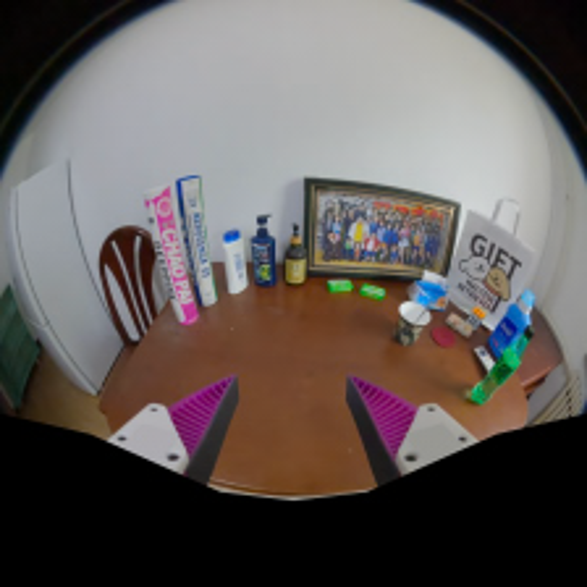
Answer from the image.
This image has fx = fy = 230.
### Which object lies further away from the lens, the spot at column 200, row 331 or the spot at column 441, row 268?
The spot at column 441, row 268.

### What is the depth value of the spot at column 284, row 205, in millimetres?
Roughly 793 millimetres.

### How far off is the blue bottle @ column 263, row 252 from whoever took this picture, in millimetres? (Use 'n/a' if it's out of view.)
Roughly 709 millimetres.

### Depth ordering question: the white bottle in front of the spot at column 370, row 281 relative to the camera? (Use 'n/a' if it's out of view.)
Yes.

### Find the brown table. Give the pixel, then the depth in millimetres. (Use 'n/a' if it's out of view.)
column 289, row 368, 523 millimetres

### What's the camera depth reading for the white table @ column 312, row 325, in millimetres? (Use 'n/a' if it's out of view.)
n/a

